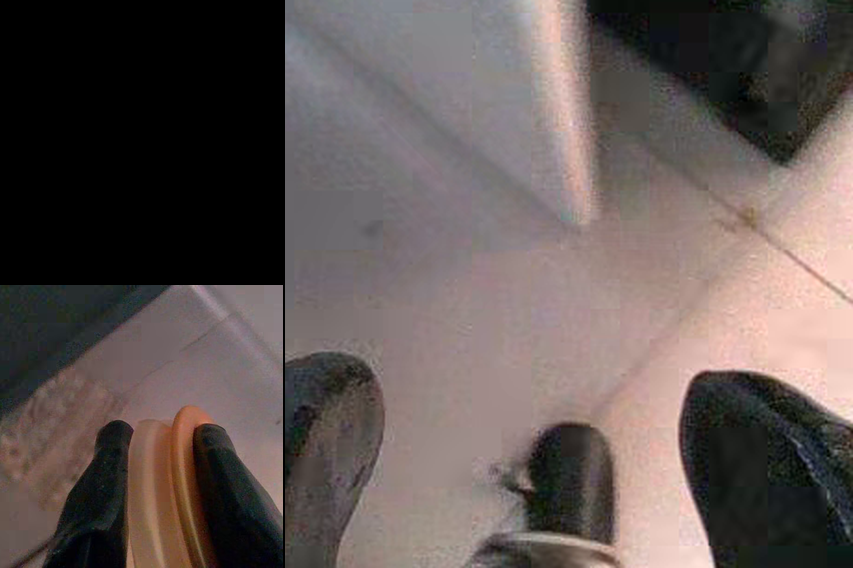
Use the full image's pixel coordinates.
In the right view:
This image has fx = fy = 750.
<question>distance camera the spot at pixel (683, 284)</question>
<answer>60.4cm, roughly.</answer>
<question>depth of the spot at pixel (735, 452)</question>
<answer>About 9.2cm.</answer>
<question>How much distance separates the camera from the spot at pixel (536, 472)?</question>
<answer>The depth is 59.3cm.</answer>
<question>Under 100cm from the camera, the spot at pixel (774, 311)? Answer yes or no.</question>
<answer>Yes.</answer>
